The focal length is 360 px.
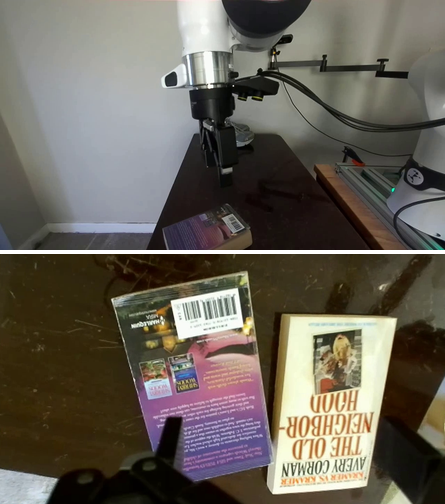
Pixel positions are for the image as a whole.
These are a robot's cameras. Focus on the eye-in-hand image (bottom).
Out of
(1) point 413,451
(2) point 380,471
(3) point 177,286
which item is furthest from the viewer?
(2) point 380,471

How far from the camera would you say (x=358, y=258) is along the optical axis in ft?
1.05

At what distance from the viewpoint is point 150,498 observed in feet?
0.35

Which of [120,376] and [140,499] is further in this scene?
[120,376]

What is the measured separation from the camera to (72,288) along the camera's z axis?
285mm

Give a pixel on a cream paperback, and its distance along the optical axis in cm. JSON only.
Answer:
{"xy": [335, 410], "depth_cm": 34.3}

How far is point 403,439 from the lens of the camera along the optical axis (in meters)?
0.14

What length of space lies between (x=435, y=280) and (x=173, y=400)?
268mm

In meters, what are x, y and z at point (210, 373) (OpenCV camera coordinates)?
(-0.010, -0.004, 0.302)

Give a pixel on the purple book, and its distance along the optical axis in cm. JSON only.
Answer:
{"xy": [212, 381], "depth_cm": 30.5}

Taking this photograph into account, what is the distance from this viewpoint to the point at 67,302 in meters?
0.29

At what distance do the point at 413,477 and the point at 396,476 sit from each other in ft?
0.04

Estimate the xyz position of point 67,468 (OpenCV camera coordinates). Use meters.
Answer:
(-0.144, 0.083, 0.328)

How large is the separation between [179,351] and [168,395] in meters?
0.04

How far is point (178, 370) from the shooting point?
0.973 feet

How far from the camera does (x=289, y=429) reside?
13.32 inches

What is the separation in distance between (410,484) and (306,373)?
0.653ft

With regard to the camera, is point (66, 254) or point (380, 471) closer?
point (66, 254)

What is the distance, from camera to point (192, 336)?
28.9cm
